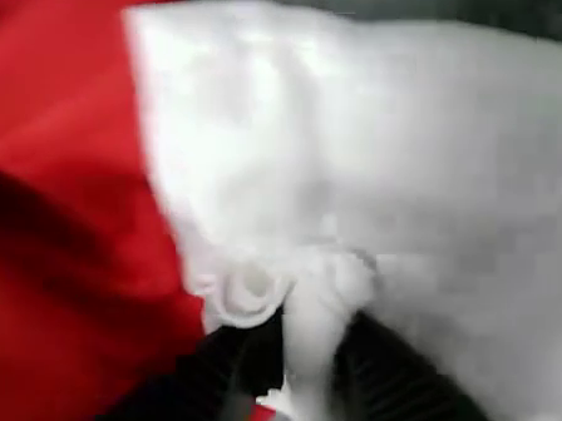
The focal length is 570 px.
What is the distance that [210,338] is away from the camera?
11.4 cm

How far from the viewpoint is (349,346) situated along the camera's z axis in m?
0.113

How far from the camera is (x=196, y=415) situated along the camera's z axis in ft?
0.309

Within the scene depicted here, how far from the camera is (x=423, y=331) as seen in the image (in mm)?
117

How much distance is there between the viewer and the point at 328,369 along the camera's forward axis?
11.7 cm

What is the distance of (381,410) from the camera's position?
95 millimetres

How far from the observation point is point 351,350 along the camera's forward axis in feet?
0.365
